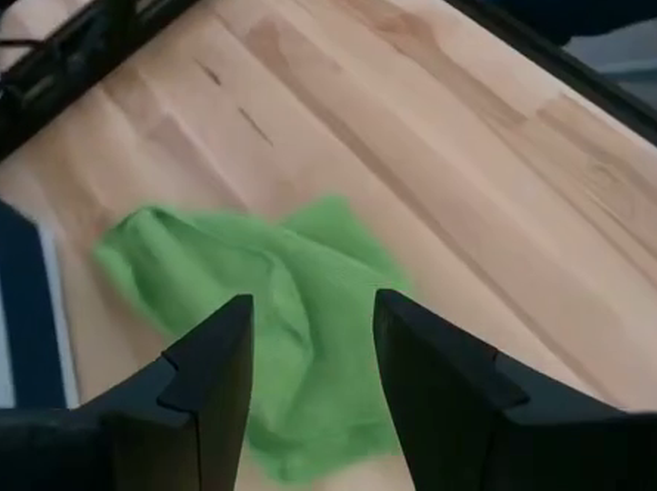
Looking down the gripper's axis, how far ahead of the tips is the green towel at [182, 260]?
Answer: The green towel at [182, 260]: 7.5 in.
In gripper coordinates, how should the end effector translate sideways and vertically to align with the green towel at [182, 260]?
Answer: You'd move 2.9 in to the left and 2.7 in down.
